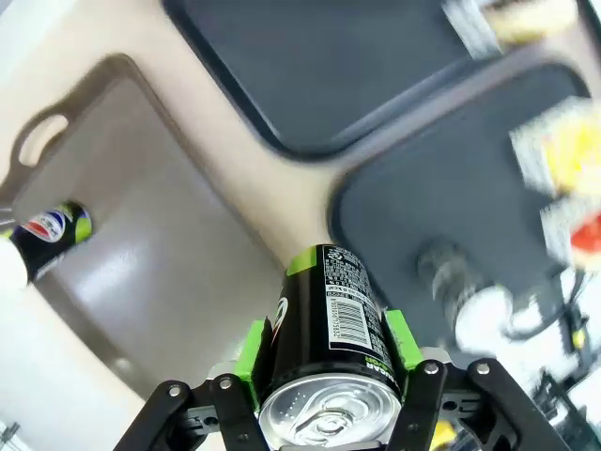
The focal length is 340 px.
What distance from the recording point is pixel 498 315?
0.762 feet

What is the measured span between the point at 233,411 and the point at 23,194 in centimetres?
39.4

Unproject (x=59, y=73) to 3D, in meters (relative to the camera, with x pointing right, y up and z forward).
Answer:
(-0.252, 0.164, 0.266)

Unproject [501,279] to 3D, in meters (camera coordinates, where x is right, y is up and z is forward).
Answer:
(0.238, -0.058, 0.350)

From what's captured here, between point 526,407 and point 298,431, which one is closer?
point 526,407

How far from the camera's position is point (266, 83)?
0.909ft

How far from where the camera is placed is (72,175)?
0.30 meters

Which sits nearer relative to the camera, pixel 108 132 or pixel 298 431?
pixel 298 431

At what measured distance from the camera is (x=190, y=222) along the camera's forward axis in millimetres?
322

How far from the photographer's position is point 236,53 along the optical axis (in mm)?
267

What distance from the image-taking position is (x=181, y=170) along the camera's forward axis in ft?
1.00

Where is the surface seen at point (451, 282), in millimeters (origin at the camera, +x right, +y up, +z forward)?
(124, -43, 259)

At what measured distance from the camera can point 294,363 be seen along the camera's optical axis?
4.13 inches

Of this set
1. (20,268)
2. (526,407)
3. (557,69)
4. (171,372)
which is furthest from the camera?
(171,372)

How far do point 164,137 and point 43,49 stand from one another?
19.2cm

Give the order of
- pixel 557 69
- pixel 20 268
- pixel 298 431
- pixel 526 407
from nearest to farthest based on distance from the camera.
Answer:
pixel 526 407, pixel 298 431, pixel 20 268, pixel 557 69

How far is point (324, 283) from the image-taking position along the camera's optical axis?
151 millimetres

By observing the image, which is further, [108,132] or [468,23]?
[108,132]

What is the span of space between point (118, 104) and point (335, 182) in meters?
0.22

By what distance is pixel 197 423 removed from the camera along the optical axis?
9.4 centimetres

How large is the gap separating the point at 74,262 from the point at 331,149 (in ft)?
1.04

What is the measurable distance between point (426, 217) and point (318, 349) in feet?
0.82
